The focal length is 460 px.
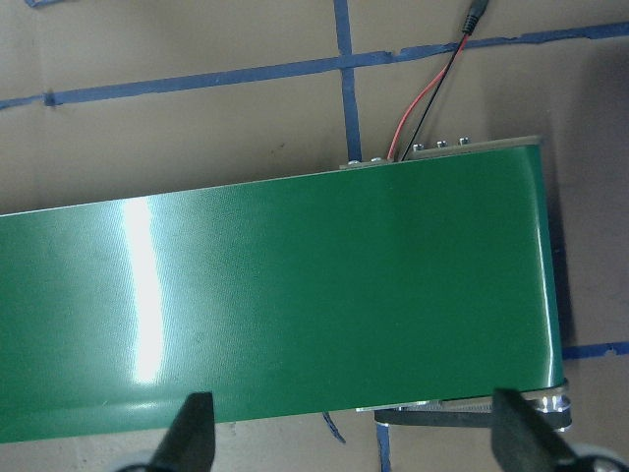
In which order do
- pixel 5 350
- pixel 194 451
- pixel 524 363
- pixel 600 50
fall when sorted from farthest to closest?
1. pixel 600 50
2. pixel 5 350
3. pixel 524 363
4. pixel 194 451

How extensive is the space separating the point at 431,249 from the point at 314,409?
4.89 inches

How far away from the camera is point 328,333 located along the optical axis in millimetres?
286

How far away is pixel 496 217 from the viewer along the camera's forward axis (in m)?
0.28

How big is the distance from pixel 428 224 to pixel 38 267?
0.25 m

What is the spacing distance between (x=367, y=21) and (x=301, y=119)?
8.8 centimetres

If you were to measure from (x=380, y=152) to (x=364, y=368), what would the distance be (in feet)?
0.53

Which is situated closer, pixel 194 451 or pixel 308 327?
pixel 194 451

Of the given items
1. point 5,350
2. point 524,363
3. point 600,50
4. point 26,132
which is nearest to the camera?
point 524,363

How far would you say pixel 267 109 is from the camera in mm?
352

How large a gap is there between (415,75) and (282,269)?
0.18 m

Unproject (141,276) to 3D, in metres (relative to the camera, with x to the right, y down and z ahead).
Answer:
(-0.112, 0.026, 0.292)

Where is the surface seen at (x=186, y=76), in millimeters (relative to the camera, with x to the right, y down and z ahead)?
(-101, -124, 355)

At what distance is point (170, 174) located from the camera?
35.8 centimetres

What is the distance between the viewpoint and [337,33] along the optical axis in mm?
347

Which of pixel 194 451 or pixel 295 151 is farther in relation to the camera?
pixel 295 151

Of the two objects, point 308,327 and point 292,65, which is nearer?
point 308,327

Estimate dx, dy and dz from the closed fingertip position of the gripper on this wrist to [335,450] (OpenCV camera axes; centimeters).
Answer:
(0.3, 11.4, 20.4)

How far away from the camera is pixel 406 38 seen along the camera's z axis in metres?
0.34

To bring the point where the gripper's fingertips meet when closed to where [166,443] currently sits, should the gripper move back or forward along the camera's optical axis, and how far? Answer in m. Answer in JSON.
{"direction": "back", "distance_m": 0.046}

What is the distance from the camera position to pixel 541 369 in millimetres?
278

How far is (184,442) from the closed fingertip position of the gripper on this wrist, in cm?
6.3

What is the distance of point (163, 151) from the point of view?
1.174ft

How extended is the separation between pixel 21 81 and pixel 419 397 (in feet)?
1.25

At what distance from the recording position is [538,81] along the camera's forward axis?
0.34 m

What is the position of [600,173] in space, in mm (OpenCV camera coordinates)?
(212, -47, 341)

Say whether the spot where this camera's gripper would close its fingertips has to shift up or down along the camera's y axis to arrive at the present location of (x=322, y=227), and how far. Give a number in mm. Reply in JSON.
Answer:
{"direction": "up", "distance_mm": 63}
